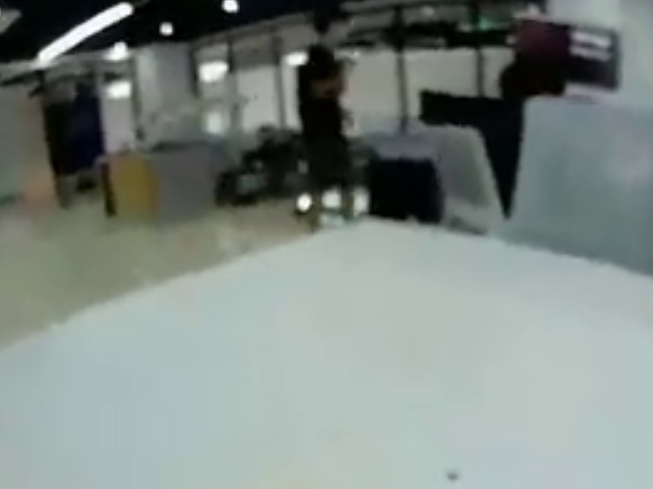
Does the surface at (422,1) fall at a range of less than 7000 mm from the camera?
Yes.
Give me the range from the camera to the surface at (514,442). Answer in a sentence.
From where the picture was taken, the surface at (514,442) is about 327 mm away.
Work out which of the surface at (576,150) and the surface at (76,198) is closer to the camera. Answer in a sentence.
For the surface at (576,150) versus the surface at (76,198), closer to the camera is the surface at (576,150).
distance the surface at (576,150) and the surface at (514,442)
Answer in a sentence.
Measured in 3D, the distance from the surface at (576,150) to the surface at (514,442) is 636 mm.
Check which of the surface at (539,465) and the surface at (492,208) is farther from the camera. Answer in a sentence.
From the camera's viewpoint, the farther of the surface at (539,465) and the surface at (492,208) is the surface at (492,208).
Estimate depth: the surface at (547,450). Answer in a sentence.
The scene depth at the surface at (547,450) is 316 mm.
